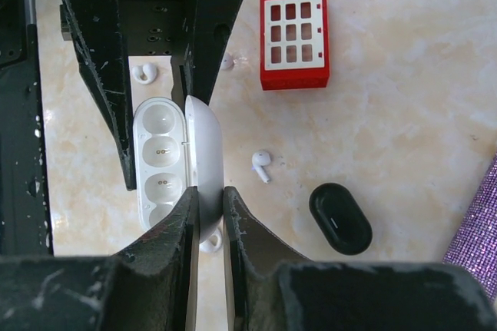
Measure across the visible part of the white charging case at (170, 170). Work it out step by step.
Actual span ≈ 3.9 cm
Edges: (136, 172), (223, 167)
Span in the image = √((223 − 136)² + (172 − 167)²) = 87 px
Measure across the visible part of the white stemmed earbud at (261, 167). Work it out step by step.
Actual span ≈ 2.8 cm
Edges: (261, 150), (261, 178)
Span in the image = 178 − 150 = 28 px
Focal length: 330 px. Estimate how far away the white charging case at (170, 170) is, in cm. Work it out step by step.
Distance = focal length × actual span / span in the image = 330 × 3.9 / 87 = 14.8 cm
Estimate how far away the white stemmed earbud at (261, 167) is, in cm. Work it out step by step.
Distance = focal length × actual span / span in the image = 330 × 2.8 / 28 = 33.0 cm
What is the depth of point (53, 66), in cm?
40.4
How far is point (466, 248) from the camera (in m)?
0.261
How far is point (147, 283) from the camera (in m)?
0.043
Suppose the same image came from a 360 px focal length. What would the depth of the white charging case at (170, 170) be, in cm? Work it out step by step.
Distance = focal length × actual span / span in the image = 360 × 3.9 / 87 = 16.1 cm
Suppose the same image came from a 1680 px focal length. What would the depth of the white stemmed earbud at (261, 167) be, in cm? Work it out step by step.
Distance = focal length × actual span / span in the image = 1680 × 2.8 / 28 = 168.0 cm
